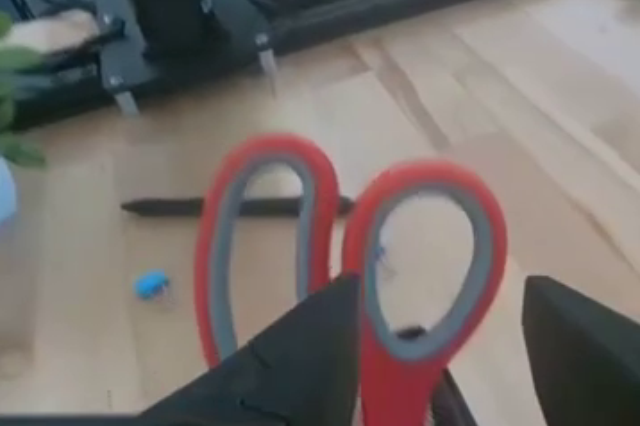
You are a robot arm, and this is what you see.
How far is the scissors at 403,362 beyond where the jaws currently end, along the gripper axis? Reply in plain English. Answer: In the pointing direction, the distance still to close between the jaws and the scissors at 403,362 is 1.9 cm.
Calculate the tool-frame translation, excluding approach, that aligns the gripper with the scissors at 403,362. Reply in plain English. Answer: In gripper coordinates, pointing the fingers straight at the scissors at 403,362 calls for a shift of 0.7 cm left and 2.3 cm down.
